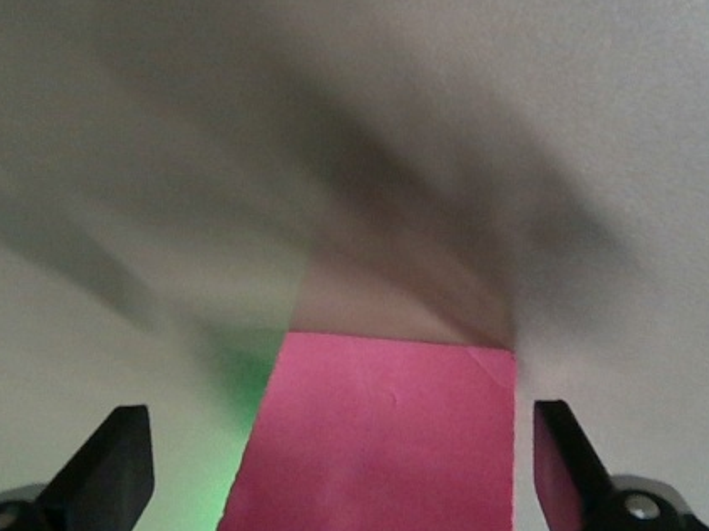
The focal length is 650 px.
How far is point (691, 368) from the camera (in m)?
0.151
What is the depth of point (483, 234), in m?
0.138
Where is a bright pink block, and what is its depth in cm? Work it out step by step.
Location: (377, 466)
Opposite edges: (246, 452), (513, 458)
Apparent size = sqrt((513 - 246)^2 + (458 - 452)^2) = 267 px
Real size ≈ 5.7 cm
Distance = focal length * real size / apparent size = 650 * 5.7 / 267 = 13.9 cm
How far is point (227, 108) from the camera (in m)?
0.130
